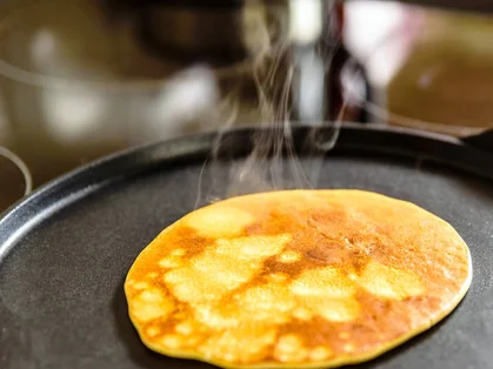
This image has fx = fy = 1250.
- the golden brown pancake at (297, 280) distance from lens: 0.48 m
